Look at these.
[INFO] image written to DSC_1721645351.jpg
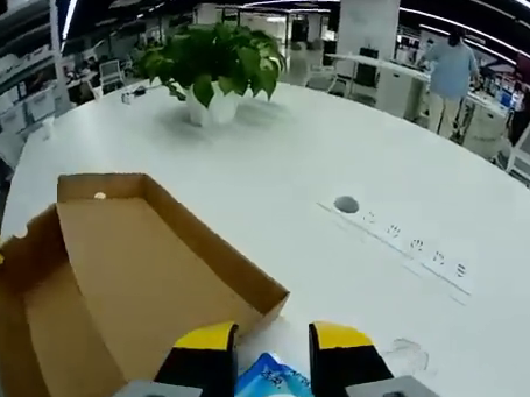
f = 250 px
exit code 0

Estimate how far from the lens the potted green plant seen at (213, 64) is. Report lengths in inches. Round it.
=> 19 inches
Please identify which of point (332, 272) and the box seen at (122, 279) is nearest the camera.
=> the box seen at (122, 279)
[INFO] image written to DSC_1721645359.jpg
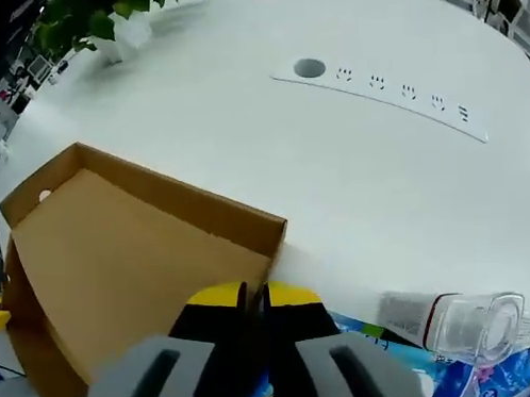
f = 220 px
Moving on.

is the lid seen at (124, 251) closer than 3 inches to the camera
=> no
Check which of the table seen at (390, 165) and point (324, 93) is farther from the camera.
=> point (324, 93)
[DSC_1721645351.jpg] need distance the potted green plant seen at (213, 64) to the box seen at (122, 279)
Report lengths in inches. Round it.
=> 19 inches
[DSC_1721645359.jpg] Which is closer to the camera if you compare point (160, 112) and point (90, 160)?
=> point (90, 160)
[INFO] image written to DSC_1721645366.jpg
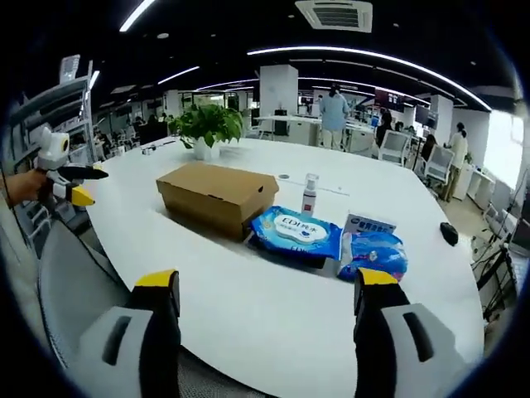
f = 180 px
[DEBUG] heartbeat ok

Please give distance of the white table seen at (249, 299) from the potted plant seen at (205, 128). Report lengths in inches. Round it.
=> 28 inches
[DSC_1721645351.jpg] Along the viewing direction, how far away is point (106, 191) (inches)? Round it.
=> 13 inches
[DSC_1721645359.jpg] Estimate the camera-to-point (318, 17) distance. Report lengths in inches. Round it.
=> 12 inches
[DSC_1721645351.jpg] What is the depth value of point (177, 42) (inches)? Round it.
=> 17 inches
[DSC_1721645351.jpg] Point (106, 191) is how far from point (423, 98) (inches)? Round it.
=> 134 inches
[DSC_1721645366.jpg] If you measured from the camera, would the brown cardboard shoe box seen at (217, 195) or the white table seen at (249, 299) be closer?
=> the white table
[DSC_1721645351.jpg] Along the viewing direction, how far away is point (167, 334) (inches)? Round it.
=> 6 inches
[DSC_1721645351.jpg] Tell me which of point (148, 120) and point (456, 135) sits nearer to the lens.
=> point (148, 120)
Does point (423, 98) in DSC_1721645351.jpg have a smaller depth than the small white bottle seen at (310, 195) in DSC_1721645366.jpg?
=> no
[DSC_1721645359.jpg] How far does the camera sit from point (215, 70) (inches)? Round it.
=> 11 inches
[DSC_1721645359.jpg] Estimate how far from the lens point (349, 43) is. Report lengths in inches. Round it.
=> 10 inches
